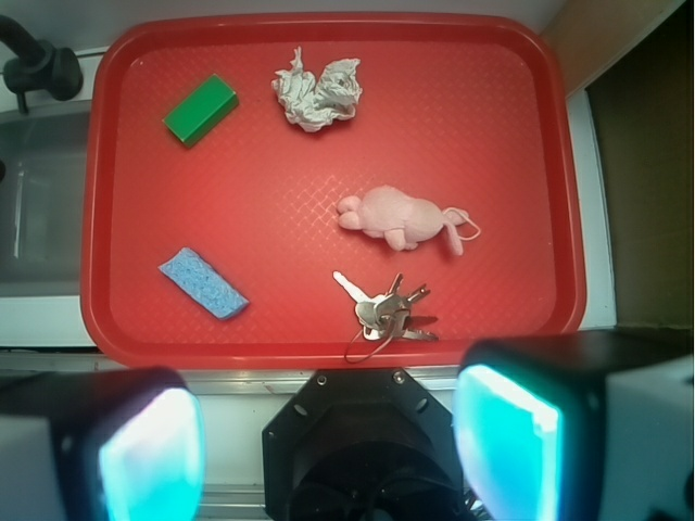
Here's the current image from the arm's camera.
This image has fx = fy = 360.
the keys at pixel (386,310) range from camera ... 0.29 m
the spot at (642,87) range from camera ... 0.26 m
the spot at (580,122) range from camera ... 0.32 m
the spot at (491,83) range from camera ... 0.31 m
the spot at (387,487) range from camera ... 0.18 m
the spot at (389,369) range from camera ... 0.28 m
